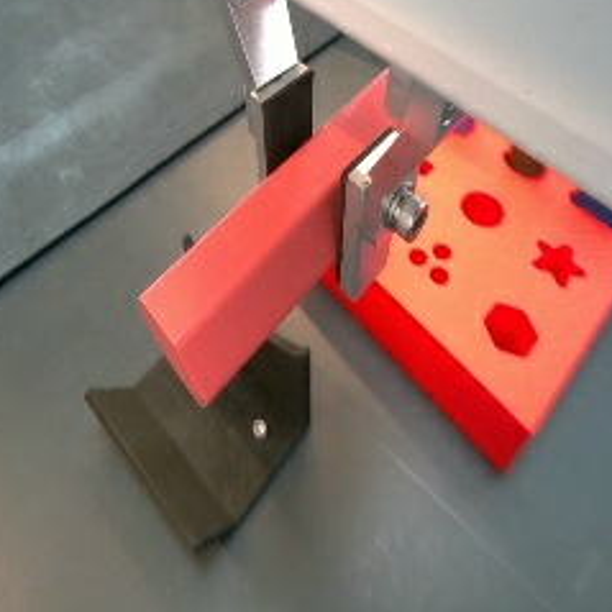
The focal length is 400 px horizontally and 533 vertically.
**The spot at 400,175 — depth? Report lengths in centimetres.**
The depth is 12.3 centimetres.

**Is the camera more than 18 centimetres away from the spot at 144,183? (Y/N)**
Y.

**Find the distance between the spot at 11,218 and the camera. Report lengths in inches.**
Close to 14.8 inches.

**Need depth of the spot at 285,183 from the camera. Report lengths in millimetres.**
It's 132 millimetres away.

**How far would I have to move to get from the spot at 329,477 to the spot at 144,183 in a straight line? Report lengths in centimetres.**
Approximately 32.0 centimetres.

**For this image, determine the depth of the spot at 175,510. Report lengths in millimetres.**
Around 236 millimetres.

